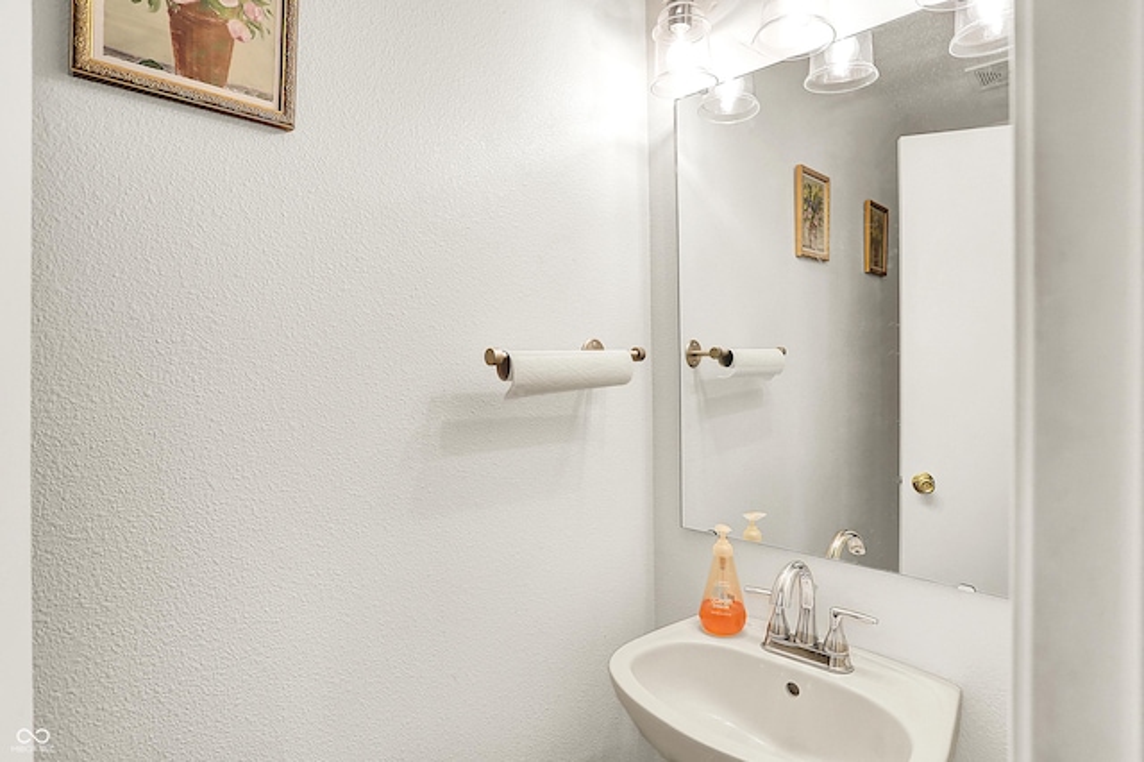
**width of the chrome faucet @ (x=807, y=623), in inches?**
6.0 inches

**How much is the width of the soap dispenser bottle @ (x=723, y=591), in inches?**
2.8 inches

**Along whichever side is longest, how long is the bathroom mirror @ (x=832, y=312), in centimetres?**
94.3 centimetres

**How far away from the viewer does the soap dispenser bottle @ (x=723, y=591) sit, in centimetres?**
134.1 centimetres

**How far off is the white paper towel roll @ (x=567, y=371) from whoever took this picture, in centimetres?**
120.7 centimetres

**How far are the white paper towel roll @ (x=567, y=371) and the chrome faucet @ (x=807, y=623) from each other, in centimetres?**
58.9 centimetres

